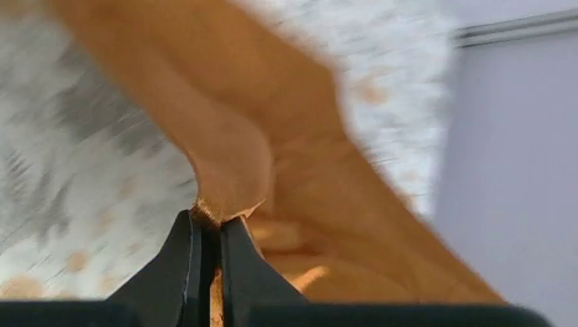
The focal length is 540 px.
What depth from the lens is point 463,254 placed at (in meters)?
0.928

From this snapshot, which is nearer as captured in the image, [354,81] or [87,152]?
[87,152]

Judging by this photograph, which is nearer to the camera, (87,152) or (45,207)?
(45,207)

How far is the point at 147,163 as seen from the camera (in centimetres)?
48.9

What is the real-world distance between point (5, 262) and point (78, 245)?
6.3 cm

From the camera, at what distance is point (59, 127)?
1.379 feet

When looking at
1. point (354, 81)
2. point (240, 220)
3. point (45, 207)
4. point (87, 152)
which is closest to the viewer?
point (240, 220)

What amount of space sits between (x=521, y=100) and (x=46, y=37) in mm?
791

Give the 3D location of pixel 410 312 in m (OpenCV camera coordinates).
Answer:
(0.008, 0.009, 0.036)

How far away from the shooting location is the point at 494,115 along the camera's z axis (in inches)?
38.09

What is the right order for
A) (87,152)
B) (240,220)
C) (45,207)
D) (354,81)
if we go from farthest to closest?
1. (354,81)
2. (87,152)
3. (45,207)
4. (240,220)

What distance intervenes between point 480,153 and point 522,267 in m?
0.201

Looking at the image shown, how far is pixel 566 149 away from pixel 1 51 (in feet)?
2.683

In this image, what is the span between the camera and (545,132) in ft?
2.985

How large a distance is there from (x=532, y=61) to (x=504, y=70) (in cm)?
4.6

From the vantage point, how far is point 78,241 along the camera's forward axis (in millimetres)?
436

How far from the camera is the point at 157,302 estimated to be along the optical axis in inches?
3.17

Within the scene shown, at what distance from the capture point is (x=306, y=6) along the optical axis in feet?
2.190

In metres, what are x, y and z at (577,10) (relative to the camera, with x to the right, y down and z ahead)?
(0.458, -0.246, 0.908)

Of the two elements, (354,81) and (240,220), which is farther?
(354,81)

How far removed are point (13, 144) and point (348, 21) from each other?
1.596ft

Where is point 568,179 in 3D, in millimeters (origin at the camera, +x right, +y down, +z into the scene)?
(420, 23, 869)

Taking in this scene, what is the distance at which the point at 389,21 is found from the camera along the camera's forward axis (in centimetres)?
81.9
